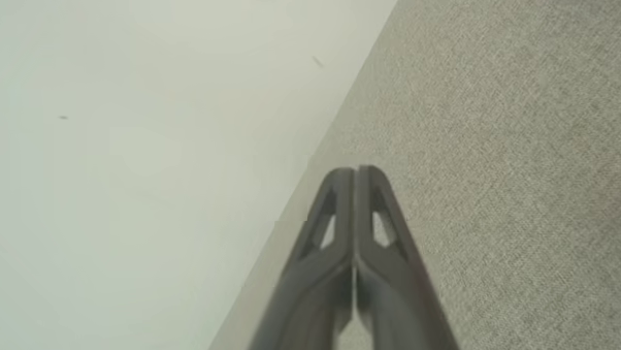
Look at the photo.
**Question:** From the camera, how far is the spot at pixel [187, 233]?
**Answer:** Measured from the camera, the spot at pixel [187, 233] is 747 millimetres away.

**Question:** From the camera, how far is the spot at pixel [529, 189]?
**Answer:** Measured from the camera, the spot at pixel [529, 189] is 208 millimetres away.

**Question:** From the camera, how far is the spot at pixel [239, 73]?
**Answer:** Measured from the camera, the spot at pixel [239, 73] is 619 millimetres away.

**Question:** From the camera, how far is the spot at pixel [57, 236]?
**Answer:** Measured from the camera, the spot at pixel [57, 236] is 748 millimetres away.

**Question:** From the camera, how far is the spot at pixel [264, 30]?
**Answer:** Measured from the camera, the spot at pixel [264, 30] is 592 millimetres away.

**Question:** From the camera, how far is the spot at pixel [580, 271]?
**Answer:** Measured from the camera, the spot at pixel [580, 271] is 173 millimetres away.

